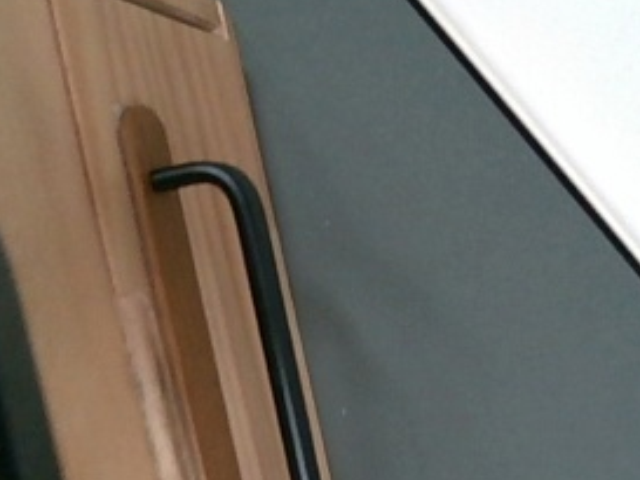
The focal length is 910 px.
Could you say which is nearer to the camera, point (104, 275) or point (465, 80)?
point (104, 275)

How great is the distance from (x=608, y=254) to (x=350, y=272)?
0.369ft

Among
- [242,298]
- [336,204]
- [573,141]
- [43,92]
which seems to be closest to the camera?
[43,92]

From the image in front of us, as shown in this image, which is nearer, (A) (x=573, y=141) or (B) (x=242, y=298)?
(B) (x=242, y=298)

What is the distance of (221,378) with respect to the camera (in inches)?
12.28

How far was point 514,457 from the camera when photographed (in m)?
0.402

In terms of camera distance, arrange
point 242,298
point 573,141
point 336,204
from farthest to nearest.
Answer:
point 336,204 > point 573,141 > point 242,298

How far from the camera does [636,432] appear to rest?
388 millimetres

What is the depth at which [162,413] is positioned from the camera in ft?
0.872

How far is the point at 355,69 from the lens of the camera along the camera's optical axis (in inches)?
15.98

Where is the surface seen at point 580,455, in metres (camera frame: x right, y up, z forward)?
(0.115, -0.096, 0.395)

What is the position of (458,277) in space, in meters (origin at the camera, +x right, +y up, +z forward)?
(0.061, -0.017, 0.402)

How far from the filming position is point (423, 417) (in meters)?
0.411

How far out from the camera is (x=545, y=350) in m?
0.395

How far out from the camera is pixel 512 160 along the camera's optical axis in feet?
1.287

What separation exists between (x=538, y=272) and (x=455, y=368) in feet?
0.185

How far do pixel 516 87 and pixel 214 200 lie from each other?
13.9 centimetres

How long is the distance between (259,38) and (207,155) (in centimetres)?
8.9

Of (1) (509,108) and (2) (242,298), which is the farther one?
(1) (509,108)

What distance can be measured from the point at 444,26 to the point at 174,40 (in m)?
0.119

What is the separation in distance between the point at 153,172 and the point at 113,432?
3.65 inches

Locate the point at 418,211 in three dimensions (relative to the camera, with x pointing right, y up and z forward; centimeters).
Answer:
(4.3, 1.2, 40.4)

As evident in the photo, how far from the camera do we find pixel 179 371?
0.280 m
